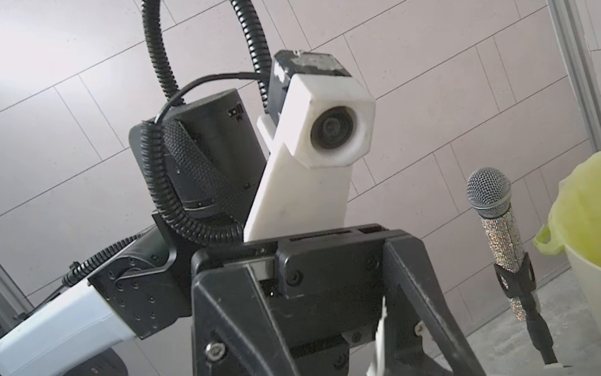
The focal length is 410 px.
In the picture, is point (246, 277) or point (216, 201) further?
point (216, 201)

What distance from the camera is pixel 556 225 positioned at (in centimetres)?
35.3

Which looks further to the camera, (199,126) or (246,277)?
(199,126)

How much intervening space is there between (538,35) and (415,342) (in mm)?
715

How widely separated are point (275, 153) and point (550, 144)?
0.73 m

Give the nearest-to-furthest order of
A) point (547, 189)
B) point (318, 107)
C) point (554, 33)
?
1. point (318, 107)
2. point (554, 33)
3. point (547, 189)

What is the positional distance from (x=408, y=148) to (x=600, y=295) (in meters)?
0.45

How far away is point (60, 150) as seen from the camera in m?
0.71

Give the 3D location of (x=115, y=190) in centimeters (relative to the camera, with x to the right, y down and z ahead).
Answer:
(-28.6, 0.0, 72.7)

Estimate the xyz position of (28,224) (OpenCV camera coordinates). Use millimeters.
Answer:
(-411, 48, 735)

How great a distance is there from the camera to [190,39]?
0.68 metres

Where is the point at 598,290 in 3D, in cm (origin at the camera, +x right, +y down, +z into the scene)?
(24.7, 8.0, 30.2)

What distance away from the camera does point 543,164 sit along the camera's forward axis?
736 millimetres

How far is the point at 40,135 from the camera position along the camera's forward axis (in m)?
0.71

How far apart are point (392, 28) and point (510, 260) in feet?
1.36

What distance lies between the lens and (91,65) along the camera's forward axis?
2.251 feet

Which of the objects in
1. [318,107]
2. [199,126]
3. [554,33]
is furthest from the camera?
[554,33]

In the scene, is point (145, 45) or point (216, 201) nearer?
point (216, 201)

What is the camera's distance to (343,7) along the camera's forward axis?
67.0cm

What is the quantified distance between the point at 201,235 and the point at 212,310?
10.1 centimetres

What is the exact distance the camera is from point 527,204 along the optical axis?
75.3 cm

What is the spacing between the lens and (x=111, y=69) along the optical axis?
2.259 ft

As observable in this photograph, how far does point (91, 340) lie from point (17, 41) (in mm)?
518
